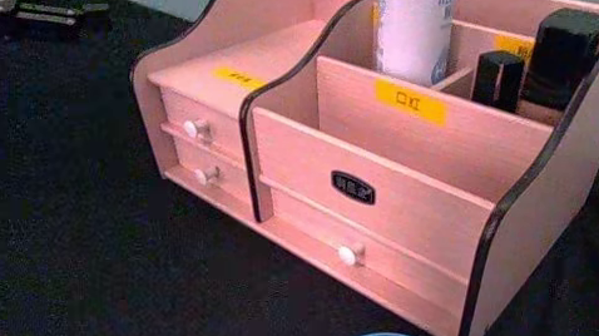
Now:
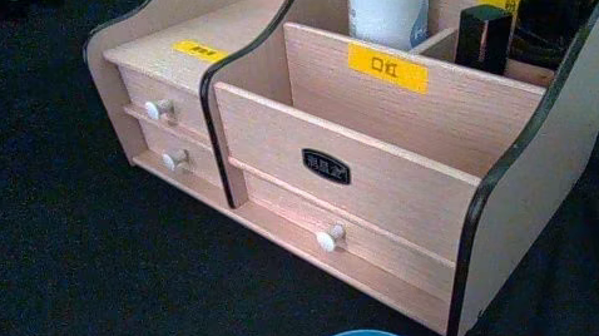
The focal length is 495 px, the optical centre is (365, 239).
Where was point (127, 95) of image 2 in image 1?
[165, 114]
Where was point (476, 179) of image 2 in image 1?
[491, 204]
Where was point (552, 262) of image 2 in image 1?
[553, 284]
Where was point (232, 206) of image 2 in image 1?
[258, 220]
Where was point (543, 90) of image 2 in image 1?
[551, 129]
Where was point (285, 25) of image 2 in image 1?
[318, 58]
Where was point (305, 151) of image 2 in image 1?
[334, 172]
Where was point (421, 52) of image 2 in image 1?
[441, 89]
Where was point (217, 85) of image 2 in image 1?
[255, 110]
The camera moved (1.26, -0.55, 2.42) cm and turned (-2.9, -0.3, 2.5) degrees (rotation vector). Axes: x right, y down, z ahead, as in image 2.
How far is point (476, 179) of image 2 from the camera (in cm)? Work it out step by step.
In image 1: (491, 204)
Lens distortion: small
Without the rotation = (491, 204) rotated by (2.9, 0.3, -2.5) degrees = (492, 173)
Parallax in x = 492 - 476 = 16 px
Pixels from centre = 492 - 365 = 127 px
Depth = (focal length * move right - pixels from centre * move ahead) / parallax = (495 * 1.26 - 127 * 2.42) / 16 = (623.7 - 307.34) / 16 = 316.36 / 16 = 19.8 cm
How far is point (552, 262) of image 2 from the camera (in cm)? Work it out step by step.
In image 1: (553, 284)
Lens distortion: small
Without the rotation = (553, 284) rotated by (2.9, 0.3, -2.5) degrees = (557, 251)
Parallax in y = 251 - 262 = -11 px
Pixels from centre = 251 - 239 = 12 px
Depth = (focal length * move down - pixels from centre * move ahead) / parallax = (495 * (-0.55) - 12 * 2.42) / (-11) = (-272.25 - 29.04) / (-11) = -301.29 / (-11) = 27.4 cm
